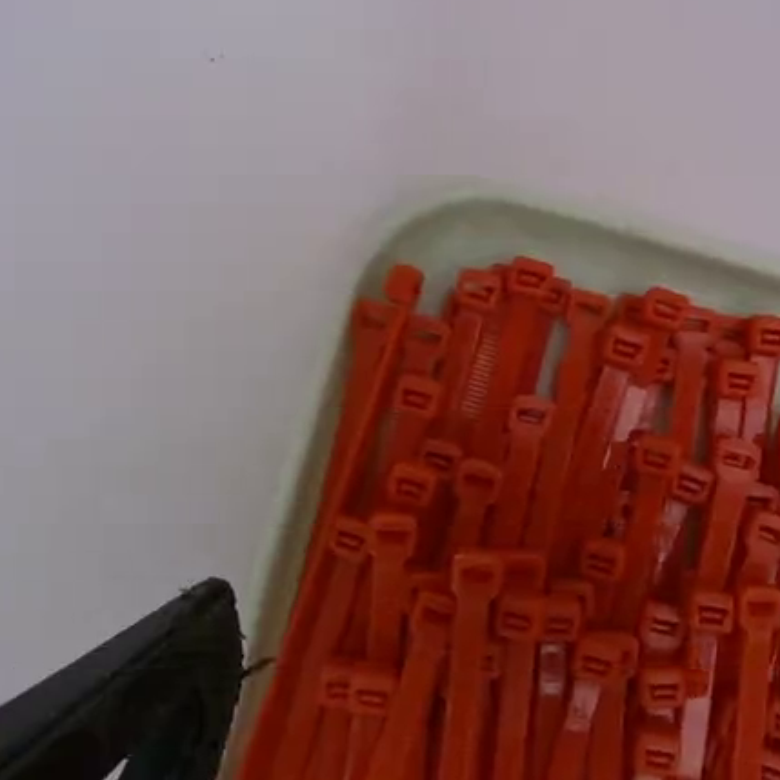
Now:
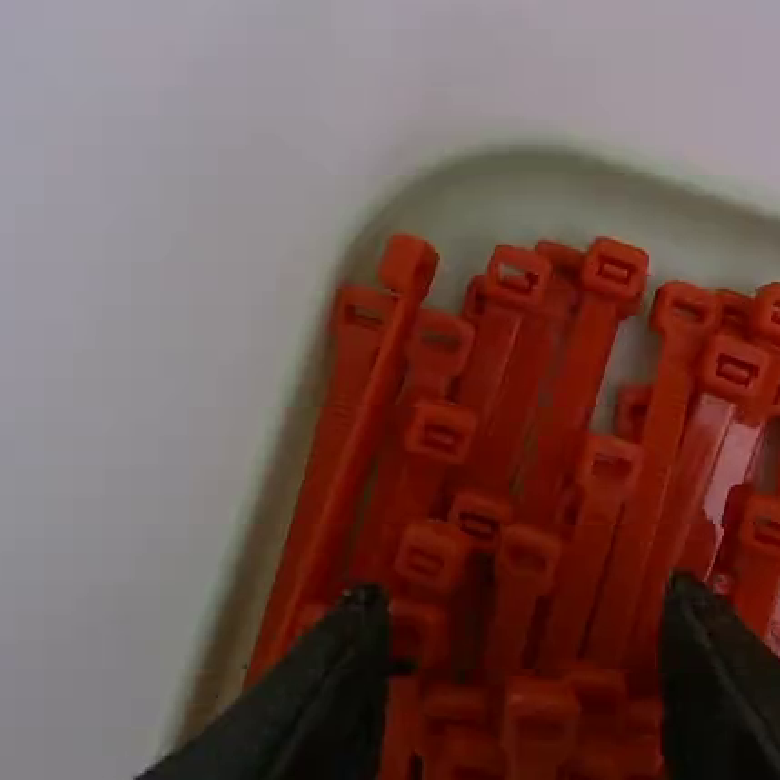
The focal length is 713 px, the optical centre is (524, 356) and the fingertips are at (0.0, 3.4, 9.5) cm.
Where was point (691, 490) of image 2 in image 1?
[602, 432]
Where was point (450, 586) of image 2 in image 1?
[429, 503]
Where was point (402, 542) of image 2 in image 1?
[392, 475]
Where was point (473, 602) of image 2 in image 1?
[445, 513]
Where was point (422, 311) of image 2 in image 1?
[414, 317]
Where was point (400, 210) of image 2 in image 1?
[397, 246]
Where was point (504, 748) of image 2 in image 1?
[453, 589]
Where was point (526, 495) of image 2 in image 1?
[480, 438]
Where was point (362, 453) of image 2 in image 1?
[370, 414]
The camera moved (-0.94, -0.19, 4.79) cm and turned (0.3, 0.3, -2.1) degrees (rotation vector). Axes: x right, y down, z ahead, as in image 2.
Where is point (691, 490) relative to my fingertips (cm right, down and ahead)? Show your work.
Same point in image 1: (602, 432)
Lens distortion: small
Corrected for the turn = (602, 432) rotated by (-0.3, -0.3, 2.1) degrees = (595, 438)
Disparity in x = 595 - 691 = -96 px
Pixels from centre = 595 - 524 = 71 px
Depth = (focal length · move right - pixels from centre · move ahead) / disparity = (713 · (-0.94) - 71 · 4.79) / (-96) = (-670.22 - 340.09) / (-96) = -1010.31 / (-96) = 10.5 cm
Right of the camera = (x - centre x) · depth / focal length = (691 - 524) · 10.5 / 713 = 2.5 cm
Down from the camera = (y - centre y) · depth / focal length = (490 - 356) · 10.5 / 713 = 2.0 cm
Offset = (right, down, depth) - fingertips = (2.5, 2.0, 10.5) - (0.0, 3.4, 9.5) = (2.5, -1.4, 1.0) cm
If I closed now, would that point be between the fingertips? no
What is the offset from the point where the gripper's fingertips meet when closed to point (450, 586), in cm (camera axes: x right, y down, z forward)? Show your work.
Same point in image 1: (429, 503)
Lens distortion: small
Corrected for the turn = (429, 503) rotated by (-0.3, -0.3, 2.1) degrees = (420, 503)
Disparity in y = 503 - 586 = -83 px
Pixels from centre = 503 - 356 = 147 px
Depth = (focal length · move down - pixels from centre · move ahead) / disparity = (713 · (-0.19) - 147 · 4.79) / (-83) = (-135.47 - 704.13) / (-83) = -839.6 / (-83) = 10.1 cm
Right of the camera = (x - centre x) · depth / focal length = (450 - 524) · 10.1 / 713 = -1.0 cm
Down from the camera = (y - centre y) · depth / focal length = (586 - 356) · 10.1 / 713 = 3.3 cm
Offset = (right, down, depth) - fingertips = (-1.0, 3.3, 10.1) - (0.0, 3.4, 9.5) = (-1.0, -0.1, 0.6) cm
If I closed now, would that point be between the fingertips? maybe
